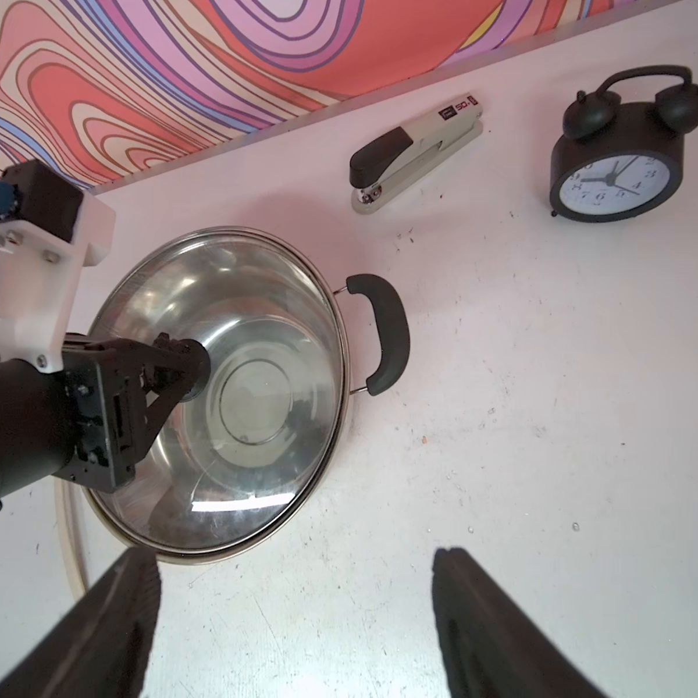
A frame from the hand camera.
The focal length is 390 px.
The gripper's remaining advance to be level with the black pot handle at pixel x=385, y=301 is 8.3in.
Aligning the TCP with the black pot handle at pixel x=385, y=301 requires a shift to the right.
Measured from the fingertips, the shiny steel pot at pixel x=225, y=289 is 13.4in away.
